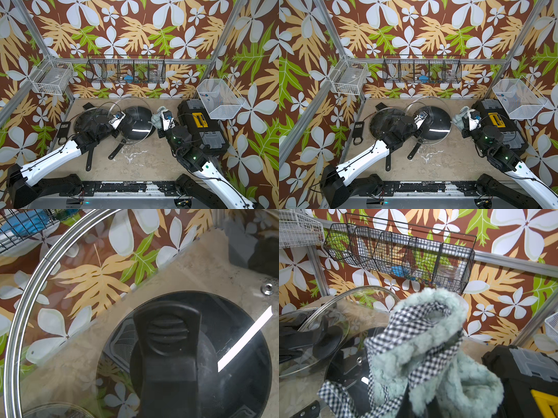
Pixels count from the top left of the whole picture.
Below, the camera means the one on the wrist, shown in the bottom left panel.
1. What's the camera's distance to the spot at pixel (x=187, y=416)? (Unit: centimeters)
Roughly 7 centimeters.
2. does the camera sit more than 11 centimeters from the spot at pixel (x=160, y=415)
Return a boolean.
false
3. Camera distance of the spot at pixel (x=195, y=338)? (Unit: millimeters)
Somewhere near 85 millimeters.
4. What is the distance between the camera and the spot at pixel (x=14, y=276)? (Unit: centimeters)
Around 46 centimeters.
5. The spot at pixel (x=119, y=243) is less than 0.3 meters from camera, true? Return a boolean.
false
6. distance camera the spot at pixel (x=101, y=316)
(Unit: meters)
Approximately 0.60 meters.
